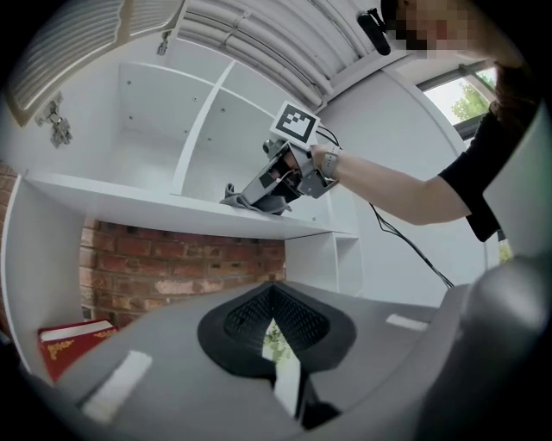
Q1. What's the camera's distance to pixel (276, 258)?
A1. 61.0 cm

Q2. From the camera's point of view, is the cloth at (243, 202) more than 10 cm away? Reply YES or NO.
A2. YES

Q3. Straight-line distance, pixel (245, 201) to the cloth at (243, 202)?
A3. 0.4 cm

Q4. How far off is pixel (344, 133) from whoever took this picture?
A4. 100.1 cm

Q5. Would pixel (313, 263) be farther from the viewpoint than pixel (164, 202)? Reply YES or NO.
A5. YES

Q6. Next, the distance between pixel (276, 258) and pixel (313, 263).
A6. 22.6 cm

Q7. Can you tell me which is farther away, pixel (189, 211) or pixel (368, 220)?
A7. pixel (368, 220)

